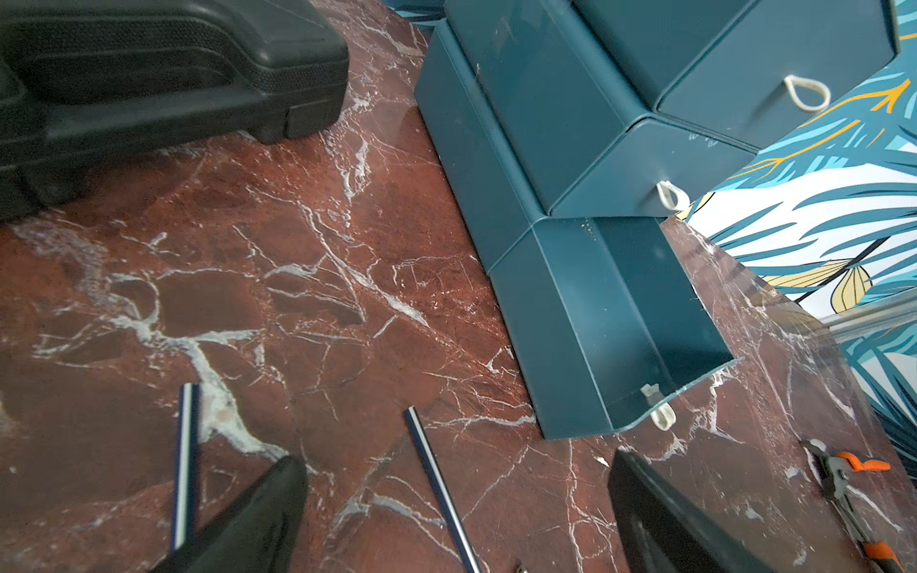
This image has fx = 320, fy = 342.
relative position of the case located at 148,65 wrt fingertips in gripper coords
(Unit: mm) No need to be exact. 168 mm to the left, 109 mm up and 143 mm forward.
